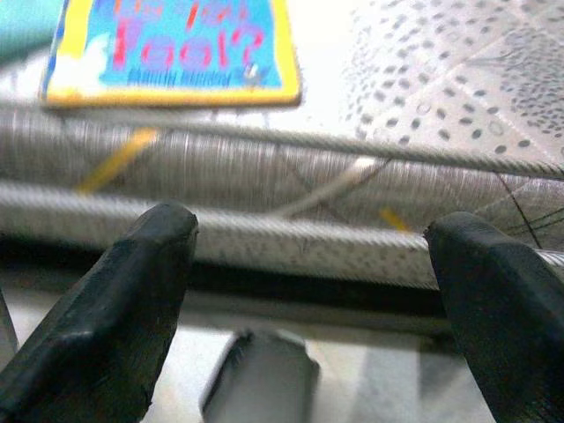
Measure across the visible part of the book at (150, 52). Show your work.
Actual size ≈ 17.4 cm
Opposite edges: (51, 52), (294, 52)
Apparent size = 294 - 51 = 243 px
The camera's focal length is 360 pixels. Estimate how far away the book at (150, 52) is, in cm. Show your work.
Distance from the camera = focal length * actual size / apparent size = 360 * 17.4 / 243 = 25.8 cm
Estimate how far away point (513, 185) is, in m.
0.240
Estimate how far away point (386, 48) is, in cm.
28.3
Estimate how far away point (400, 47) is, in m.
0.283
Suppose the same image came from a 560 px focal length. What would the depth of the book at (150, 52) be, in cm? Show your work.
Distance from the camera = focal length * actual size / apparent size = 560 * 17.4 / 243 = 40.1 cm
